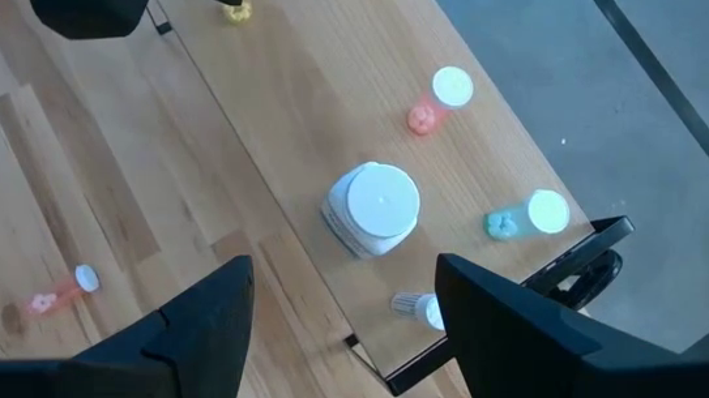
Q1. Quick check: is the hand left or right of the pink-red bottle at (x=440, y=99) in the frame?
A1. left

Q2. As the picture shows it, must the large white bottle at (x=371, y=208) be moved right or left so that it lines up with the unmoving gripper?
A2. left

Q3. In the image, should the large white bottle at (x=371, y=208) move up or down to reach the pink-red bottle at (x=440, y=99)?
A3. up

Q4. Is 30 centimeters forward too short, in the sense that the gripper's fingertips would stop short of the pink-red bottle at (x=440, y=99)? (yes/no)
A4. No.

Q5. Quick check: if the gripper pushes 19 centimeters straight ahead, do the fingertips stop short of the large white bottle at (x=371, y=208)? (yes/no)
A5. No.

